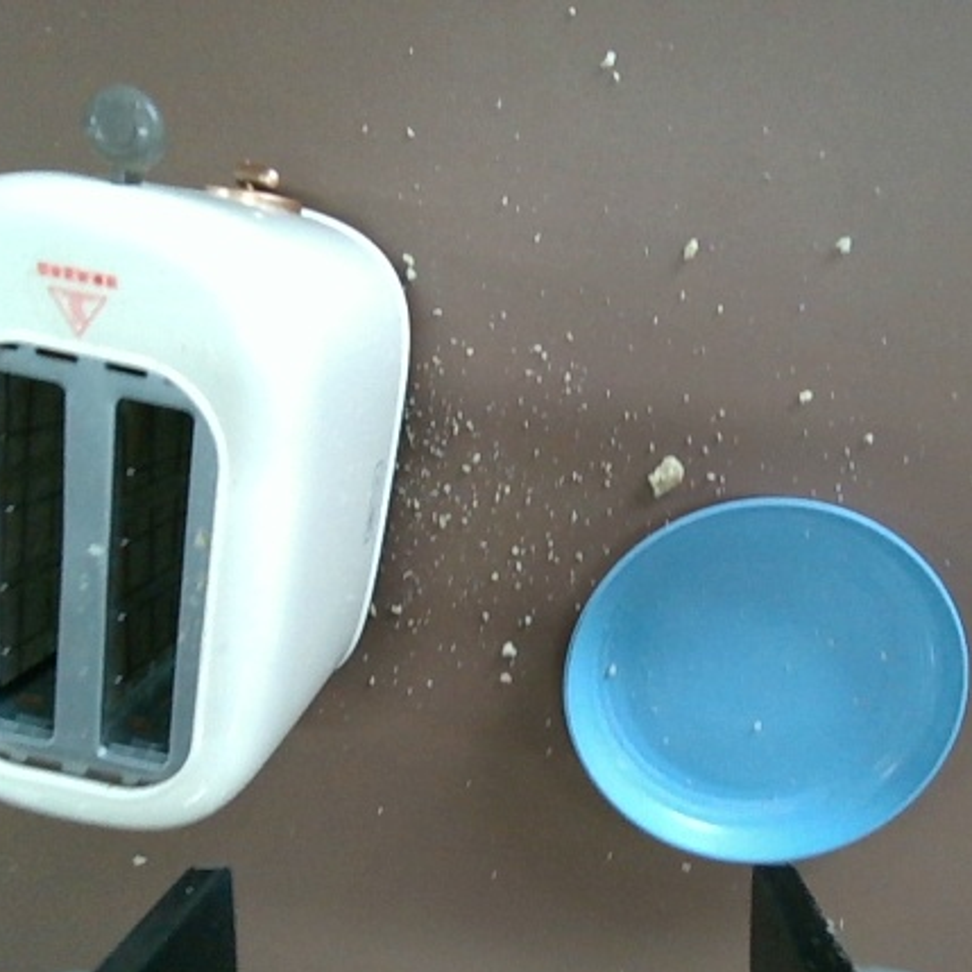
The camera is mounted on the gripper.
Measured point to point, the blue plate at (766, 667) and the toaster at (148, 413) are 31.1 cm apart.
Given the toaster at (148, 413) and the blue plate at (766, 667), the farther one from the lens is the blue plate.
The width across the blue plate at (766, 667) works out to 19.5 cm.
